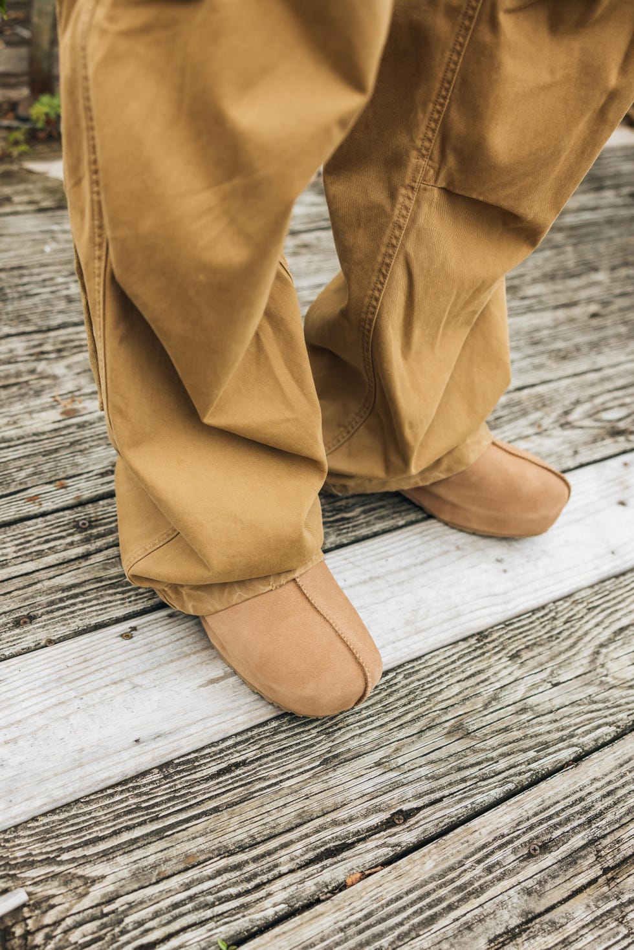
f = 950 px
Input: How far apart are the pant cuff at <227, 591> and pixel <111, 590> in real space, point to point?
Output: Measured point to point, the pant cuff at <227, 591> and pixel <111, 590> are 16.4 cm apart.
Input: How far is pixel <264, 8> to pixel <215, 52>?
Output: Going straight from pixel <264, 8> to pixel <215, 52> covers 4.3 cm.
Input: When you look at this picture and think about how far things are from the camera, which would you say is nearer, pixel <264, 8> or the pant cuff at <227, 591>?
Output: When pixel <264, 8> and the pant cuff at <227, 591> are compared by distance to the camera, the closer is pixel <264, 8>.
